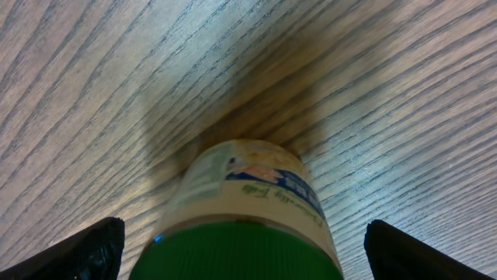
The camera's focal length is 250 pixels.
> how far from the green-lidded jar are the gripper tips right now
Use meters. Return JSON.
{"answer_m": 0.029}
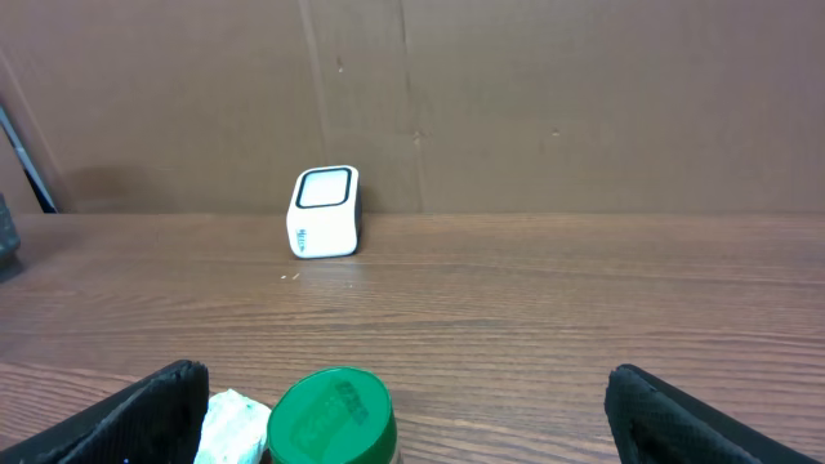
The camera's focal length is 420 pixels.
> how far from the jar located at <330, 427> are the gripper tips right now
Use meters. Return JSON.
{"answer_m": 0.139}
